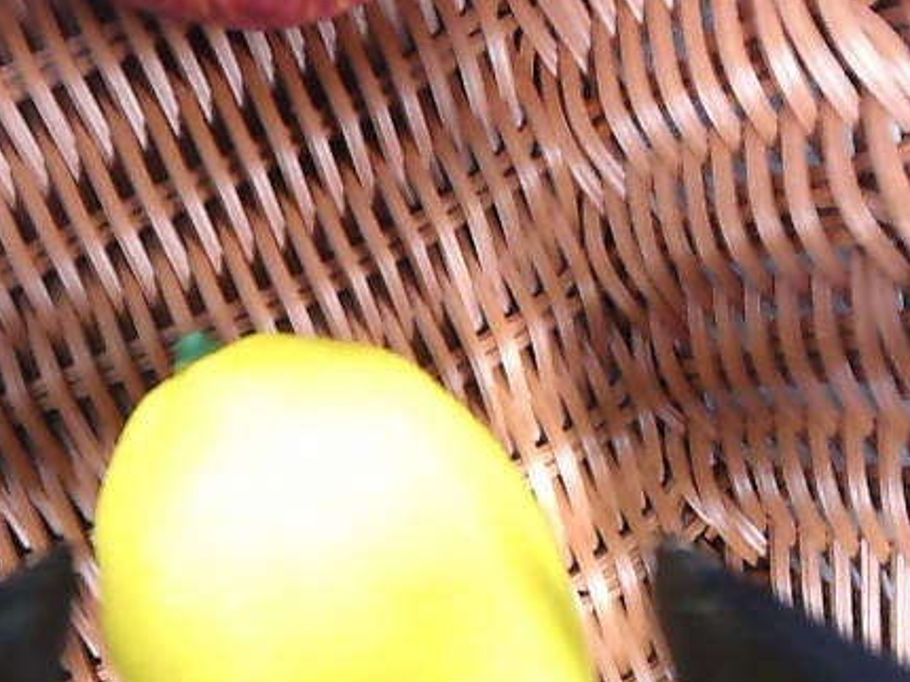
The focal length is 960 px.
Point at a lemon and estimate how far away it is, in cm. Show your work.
Pixel: (339, 615)
Edges: (102, 607), (574, 607)
Size in the image = 574 − 102 = 472 px
Physical size ≈ 5.0 cm
Distance from the camera = focal length × physical size ÷ size in the image = 960 × 5.0 ÷ 472 = 10.2 cm
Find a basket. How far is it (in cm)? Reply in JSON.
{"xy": [663, 166], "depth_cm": 14.2}
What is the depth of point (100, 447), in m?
0.15
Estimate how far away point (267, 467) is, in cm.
9.5
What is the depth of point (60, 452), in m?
0.15
